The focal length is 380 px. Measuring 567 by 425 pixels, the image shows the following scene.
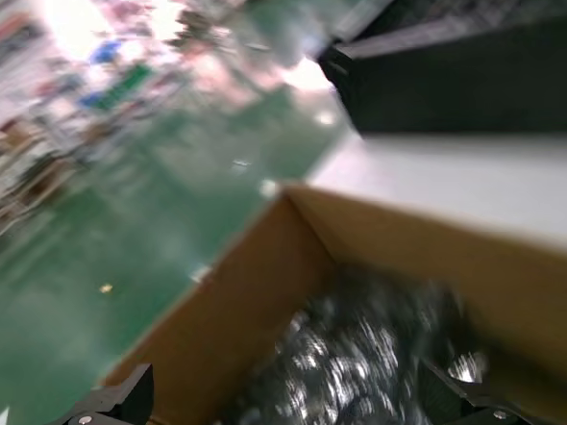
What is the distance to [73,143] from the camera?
6.103 m

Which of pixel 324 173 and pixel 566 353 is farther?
pixel 324 173

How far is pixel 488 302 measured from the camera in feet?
0.876

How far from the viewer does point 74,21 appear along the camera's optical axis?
663.8 cm

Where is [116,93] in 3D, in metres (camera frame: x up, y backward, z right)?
(2.030, -6.339, -2.852)

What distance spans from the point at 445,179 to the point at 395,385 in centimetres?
29.5

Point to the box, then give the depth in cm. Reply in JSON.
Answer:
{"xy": [257, 294], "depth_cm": 35.5}

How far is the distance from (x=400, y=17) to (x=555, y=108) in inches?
12.84

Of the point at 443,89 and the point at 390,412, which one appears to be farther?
the point at 443,89

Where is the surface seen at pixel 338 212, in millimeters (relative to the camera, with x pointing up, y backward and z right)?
(0, -309, 45)

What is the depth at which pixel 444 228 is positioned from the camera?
0.231 meters

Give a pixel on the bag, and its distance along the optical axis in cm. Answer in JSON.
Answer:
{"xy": [370, 369], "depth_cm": 30.2}

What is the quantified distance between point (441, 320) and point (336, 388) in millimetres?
99

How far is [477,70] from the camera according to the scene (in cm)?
41.9

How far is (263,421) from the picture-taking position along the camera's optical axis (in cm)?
31.8

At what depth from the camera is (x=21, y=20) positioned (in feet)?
20.443

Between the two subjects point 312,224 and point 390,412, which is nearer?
point 390,412

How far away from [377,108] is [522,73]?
0.711 ft

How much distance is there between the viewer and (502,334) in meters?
0.290
